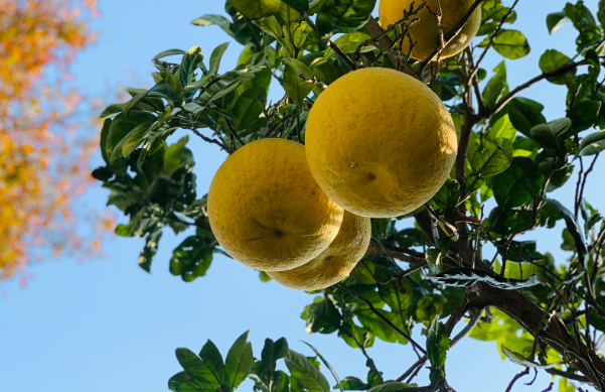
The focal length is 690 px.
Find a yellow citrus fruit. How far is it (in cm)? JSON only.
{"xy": [380, 143], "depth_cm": 65.5}
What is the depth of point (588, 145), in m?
0.876
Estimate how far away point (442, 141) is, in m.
0.668
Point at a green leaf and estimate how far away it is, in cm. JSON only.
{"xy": [480, 277], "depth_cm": 76.5}
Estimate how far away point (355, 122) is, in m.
0.657
